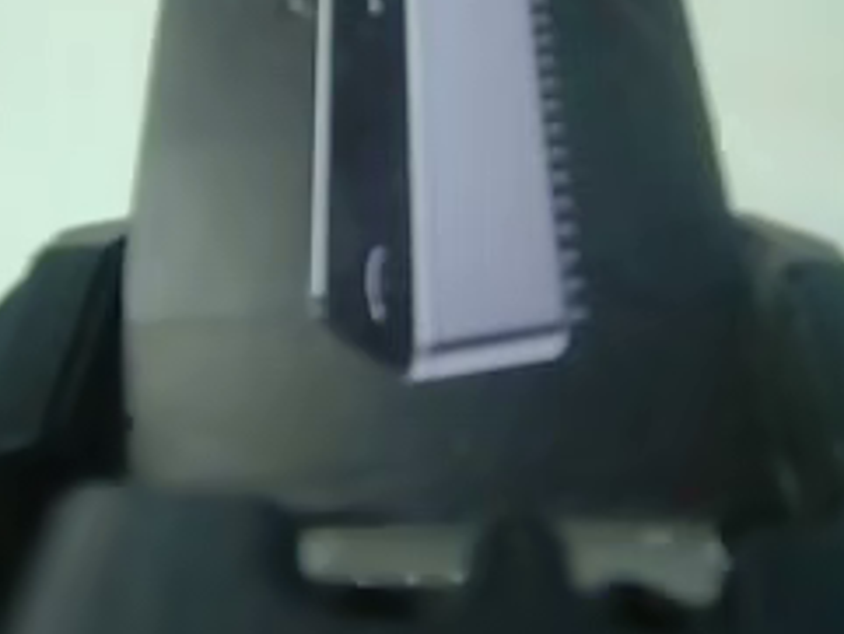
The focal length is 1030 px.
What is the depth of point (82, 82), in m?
0.41
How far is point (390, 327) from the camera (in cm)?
9.2
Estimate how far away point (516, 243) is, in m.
0.10
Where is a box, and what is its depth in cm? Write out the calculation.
Pixel: (439, 285)
Opposite edges: (148, 109), (701, 101)
Apparent size = √((701 - 148)² + (109 - 101)²) = 553 px
Physical size ≈ 5.5 cm
Distance = focal length · physical size / apparent size = 1030 · 5.5 / 553 = 10.2 cm
